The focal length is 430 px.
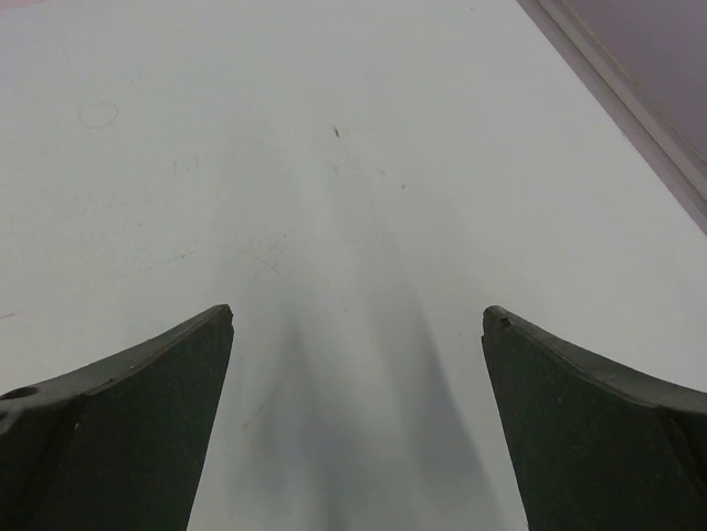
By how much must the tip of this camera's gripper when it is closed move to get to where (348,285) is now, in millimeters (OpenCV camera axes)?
(-4, -7, 81)

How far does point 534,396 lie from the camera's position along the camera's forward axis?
0.11 m

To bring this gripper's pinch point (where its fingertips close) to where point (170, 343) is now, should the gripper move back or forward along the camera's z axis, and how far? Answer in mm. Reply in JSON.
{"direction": "back", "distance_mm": 43}

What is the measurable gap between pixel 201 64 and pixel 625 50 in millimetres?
331

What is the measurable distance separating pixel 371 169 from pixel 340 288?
84 mm

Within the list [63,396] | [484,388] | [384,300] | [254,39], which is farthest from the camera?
[254,39]

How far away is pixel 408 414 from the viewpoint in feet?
0.65

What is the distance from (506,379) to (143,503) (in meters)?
0.10

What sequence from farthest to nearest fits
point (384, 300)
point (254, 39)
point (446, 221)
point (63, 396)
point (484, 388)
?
point (254, 39)
point (446, 221)
point (384, 300)
point (484, 388)
point (63, 396)

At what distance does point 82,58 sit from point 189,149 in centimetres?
15.3

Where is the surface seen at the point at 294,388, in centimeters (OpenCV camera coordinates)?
(-3.0, 5.7, 20.5)

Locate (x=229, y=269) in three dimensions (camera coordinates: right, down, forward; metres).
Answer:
(-0.072, 0.001, 0.239)

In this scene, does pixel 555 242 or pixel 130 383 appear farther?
pixel 555 242

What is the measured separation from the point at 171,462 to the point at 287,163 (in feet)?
0.68

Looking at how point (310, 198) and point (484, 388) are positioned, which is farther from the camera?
point (310, 198)

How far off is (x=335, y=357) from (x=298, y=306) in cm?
3.4

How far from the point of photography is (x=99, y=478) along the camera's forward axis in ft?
0.25

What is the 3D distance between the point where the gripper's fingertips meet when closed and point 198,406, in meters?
0.06

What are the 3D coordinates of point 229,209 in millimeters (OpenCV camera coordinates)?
(-78, -35, 260)

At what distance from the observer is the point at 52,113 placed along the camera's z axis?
0.31 meters

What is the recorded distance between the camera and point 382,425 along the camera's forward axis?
0.640ft

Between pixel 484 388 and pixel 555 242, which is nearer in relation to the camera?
pixel 484 388

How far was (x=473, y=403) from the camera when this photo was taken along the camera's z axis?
0.20 m

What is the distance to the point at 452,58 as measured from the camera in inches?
12.63

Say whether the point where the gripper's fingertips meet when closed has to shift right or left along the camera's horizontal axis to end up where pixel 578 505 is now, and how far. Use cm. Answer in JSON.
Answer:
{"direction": "right", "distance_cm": 4.5}

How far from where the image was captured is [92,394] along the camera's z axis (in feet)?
0.25

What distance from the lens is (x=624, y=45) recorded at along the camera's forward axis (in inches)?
13.23
